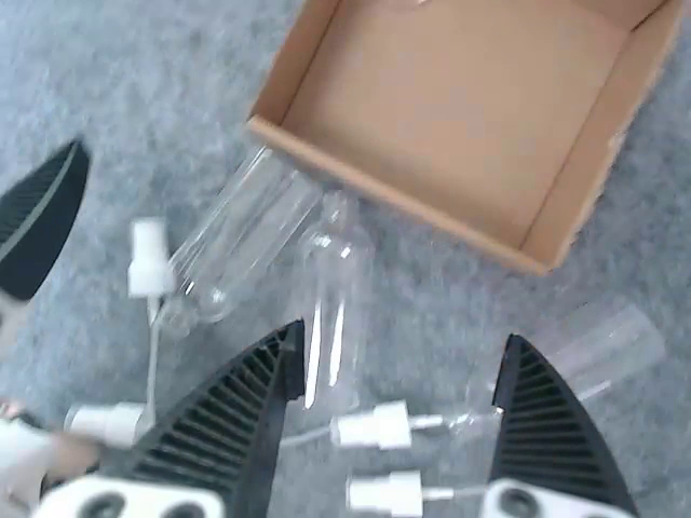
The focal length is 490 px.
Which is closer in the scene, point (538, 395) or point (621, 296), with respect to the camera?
point (538, 395)

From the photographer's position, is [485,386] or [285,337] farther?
[485,386]

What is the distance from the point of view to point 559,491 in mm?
79

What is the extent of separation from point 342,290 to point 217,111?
0.418 feet

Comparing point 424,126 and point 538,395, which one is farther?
point 424,126

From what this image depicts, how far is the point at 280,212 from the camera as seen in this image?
27.3 cm

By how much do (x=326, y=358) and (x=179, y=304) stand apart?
3.45 inches

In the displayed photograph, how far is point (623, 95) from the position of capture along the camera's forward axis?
0.763 ft

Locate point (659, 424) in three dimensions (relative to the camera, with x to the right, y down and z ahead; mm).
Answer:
(166, 90, 267)

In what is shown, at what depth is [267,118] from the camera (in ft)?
0.813

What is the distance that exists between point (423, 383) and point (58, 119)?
264 millimetres

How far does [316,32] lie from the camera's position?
0.260m

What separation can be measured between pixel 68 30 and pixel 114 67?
38mm

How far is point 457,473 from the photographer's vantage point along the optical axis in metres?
0.273

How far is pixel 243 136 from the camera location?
27.9 centimetres

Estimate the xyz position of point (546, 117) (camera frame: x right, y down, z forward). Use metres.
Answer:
(0.104, -0.077, 0.265)

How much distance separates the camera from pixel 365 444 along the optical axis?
27.4 cm

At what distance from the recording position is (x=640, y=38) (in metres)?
0.244

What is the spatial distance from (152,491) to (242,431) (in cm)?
2.1

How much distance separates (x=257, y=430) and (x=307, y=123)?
208mm

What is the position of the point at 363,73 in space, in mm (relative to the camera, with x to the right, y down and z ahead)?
(4, -104, 272)
